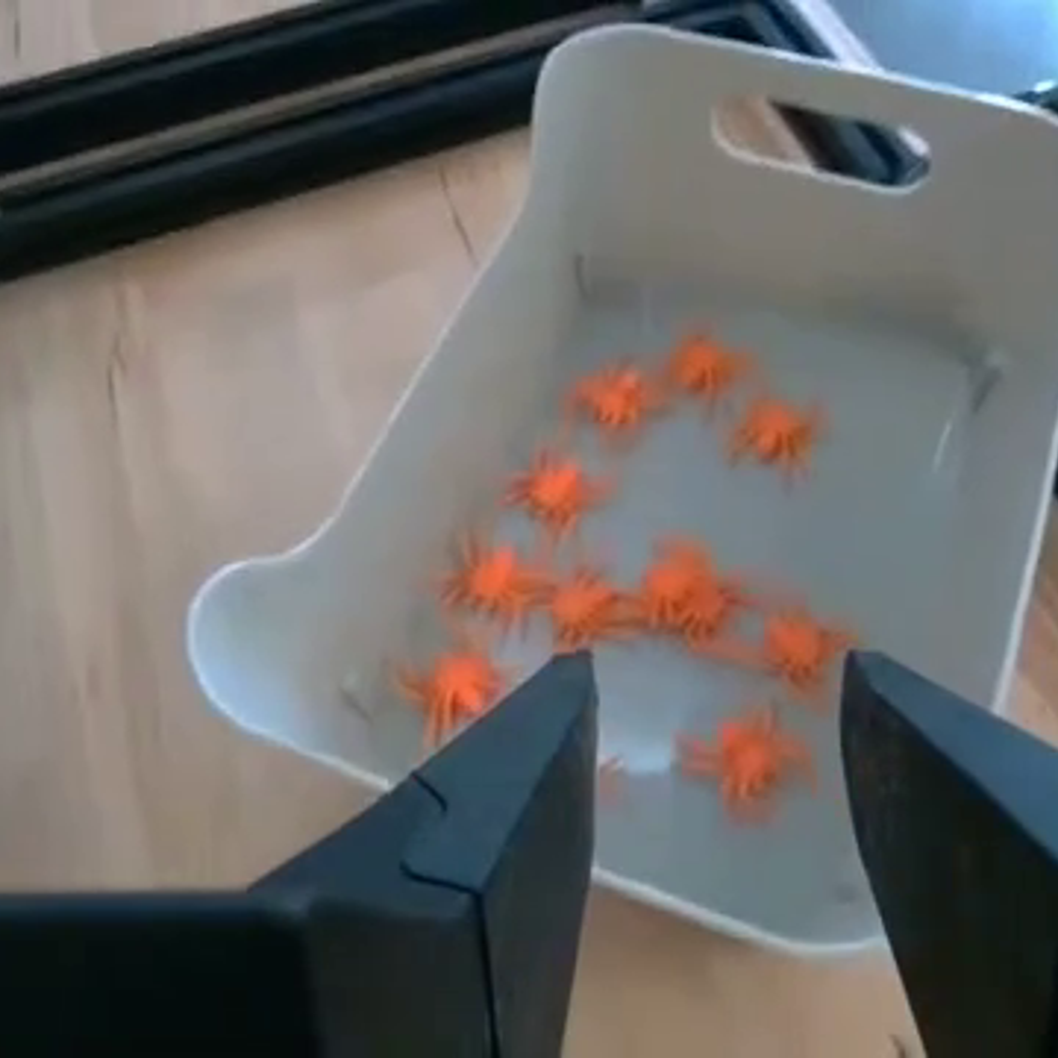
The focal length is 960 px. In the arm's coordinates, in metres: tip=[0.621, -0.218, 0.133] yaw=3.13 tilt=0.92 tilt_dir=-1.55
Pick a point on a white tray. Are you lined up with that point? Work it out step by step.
White tray: pixel (800, 324)
Where the gripper would land if lowered straight down: (712, 908)
Gap right in the image ≈ 0.033 m
Gap up in the image ≈ 0.164 m
Image right, in the arm's axes = (cos(yaw), sin(yaw)) = (cos(3.13), sin(3.13)) = (-1.000, 0.012)
Image up, in the arm's axes = (-sin(yaw), cos(yaw)) = (-0.012, -1.000)
Move = gap right · image right + gap up · image up = 0.033 · (-1.000, 0.012) + 0.164 · (-0.012, -1.000) = (-0.035, -0.164) m
New position = tip + move = (0.621, -0.218) + (-0.035, -0.164) = (0.586, -0.382) m
Length of the move = √((-0.035)² + (-0.164)²) = 0.168 m
Lined up (within 0.02 m)? 0.168 ≥ 0.02, so no
